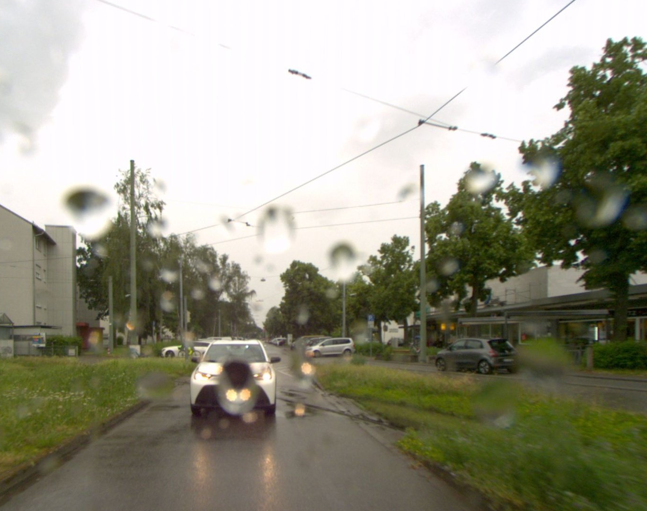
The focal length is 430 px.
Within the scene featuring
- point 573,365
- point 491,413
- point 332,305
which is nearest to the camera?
point 491,413

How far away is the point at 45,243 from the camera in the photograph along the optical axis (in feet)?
129

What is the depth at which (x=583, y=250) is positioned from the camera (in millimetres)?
20927

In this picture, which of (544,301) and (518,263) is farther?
(544,301)

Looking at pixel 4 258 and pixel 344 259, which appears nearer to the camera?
pixel 4 258

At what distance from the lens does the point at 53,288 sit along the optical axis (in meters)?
39.9

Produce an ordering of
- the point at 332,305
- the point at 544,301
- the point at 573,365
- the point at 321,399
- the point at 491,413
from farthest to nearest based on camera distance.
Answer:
1. the point at 332,305
2. the point at 544,301
3. the point at 573,365
4. the point at 321,399
5. the point at 491,413

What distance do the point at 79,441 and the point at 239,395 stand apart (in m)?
3.05

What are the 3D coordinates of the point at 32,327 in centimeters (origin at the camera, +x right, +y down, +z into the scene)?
(-2159, 498, 2840)

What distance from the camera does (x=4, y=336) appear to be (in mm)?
26279

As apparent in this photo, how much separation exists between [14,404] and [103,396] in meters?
2.77

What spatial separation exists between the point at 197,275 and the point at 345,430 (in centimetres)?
5648

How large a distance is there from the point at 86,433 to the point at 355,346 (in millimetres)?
32400

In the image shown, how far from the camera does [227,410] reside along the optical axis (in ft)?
24.9

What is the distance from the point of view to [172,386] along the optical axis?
12.6 meters

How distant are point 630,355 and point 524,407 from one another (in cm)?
1305

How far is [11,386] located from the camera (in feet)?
29.1

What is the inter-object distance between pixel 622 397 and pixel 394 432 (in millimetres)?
8362

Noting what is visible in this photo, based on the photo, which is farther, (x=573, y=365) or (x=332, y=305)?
(x=332, y=305)

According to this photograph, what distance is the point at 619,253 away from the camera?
65.9 ft

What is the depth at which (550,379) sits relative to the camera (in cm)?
1713

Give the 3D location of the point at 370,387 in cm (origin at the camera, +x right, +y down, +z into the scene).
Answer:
(122, 353, 1149)

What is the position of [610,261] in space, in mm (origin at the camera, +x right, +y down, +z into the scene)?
(11534, 523, 20528)
